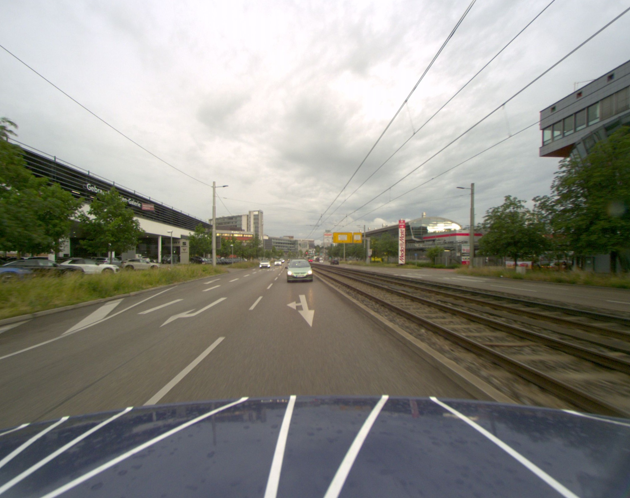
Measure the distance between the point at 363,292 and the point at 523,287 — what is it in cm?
1239

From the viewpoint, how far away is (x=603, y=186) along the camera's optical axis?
22669mm

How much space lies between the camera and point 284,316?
7857 mm

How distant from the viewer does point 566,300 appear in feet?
40.3

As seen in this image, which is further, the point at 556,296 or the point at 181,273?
the point at 181,273

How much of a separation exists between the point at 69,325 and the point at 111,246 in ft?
78.3

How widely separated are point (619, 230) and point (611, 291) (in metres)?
4.54

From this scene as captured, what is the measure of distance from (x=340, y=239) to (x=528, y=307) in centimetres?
6171

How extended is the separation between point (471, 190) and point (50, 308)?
41371 millimetres

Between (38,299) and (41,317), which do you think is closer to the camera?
(41,317)

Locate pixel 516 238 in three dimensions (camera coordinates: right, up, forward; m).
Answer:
(19.18, 0.89, 28.10)

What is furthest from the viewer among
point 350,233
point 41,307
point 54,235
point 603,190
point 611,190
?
point 350,233

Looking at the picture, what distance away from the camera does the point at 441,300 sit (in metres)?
11.3

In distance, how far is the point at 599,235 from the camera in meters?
19.8

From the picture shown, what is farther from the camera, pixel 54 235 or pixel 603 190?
pixel 603 190

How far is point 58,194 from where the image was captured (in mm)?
17513

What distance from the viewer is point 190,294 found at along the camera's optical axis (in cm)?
1354

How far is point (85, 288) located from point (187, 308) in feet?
18.6

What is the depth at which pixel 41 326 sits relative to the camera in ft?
23.1

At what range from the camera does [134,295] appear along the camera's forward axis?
12.8 m

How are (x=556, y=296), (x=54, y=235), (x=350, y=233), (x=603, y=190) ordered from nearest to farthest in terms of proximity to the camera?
(x=556, y=296)
(x=54, y=235)
(x=603, y=190)
(x=350, y=233)

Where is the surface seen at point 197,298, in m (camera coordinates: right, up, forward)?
(-5.46, -2.28, 11.96)

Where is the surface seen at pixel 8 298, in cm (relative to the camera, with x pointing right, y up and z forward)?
(-1046, -168, 838)
